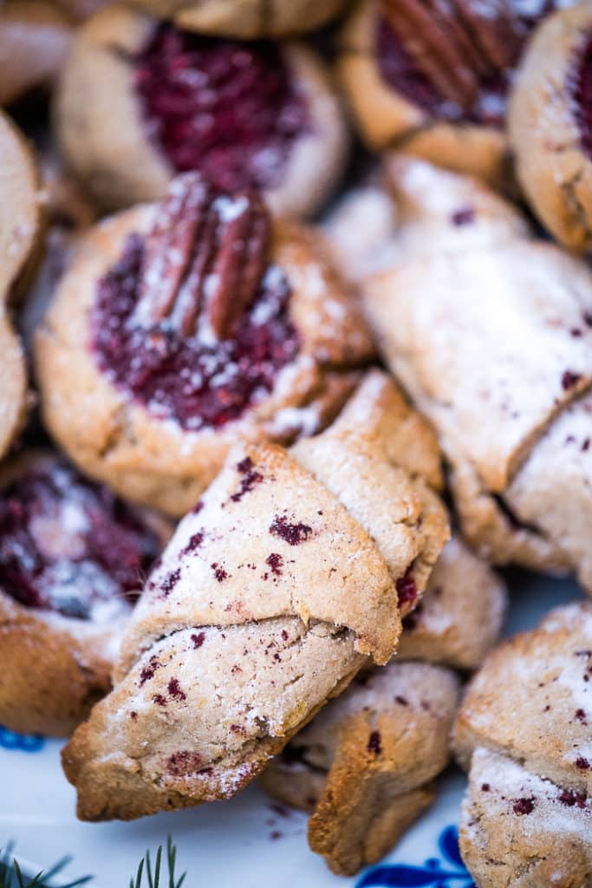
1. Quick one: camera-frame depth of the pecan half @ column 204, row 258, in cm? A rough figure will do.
about 21 centimeters
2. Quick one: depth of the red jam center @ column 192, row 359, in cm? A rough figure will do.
about 21 centimeters
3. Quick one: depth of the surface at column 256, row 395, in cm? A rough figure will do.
about 21 centimeters
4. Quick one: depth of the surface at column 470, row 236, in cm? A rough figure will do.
about 22 centimeters
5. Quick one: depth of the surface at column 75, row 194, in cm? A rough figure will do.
about 25 centimeters
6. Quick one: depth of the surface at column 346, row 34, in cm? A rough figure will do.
about 24 centimeters
